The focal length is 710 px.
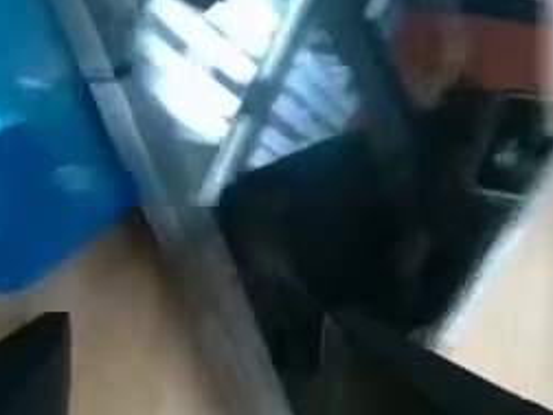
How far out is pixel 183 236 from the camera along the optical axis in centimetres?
11.5

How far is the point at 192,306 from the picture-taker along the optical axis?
126 millimetres

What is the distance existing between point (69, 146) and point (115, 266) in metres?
0.026

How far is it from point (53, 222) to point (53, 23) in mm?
28

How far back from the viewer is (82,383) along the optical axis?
4.28 inches

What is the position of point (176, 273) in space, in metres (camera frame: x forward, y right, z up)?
(0.123, -0.018, -0.011)

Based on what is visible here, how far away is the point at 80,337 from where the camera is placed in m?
0.109

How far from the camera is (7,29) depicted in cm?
8.9

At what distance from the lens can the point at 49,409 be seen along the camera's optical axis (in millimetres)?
85

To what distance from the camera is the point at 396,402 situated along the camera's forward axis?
85mm

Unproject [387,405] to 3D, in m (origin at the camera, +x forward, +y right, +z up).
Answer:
(0.087, 0.013, -0.023)

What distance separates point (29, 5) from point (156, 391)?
0.217 feet

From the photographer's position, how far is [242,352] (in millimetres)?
128

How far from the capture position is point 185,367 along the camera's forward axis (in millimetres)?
125

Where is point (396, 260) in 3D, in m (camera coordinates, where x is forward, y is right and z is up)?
(0.159, 0.024, -0.011)
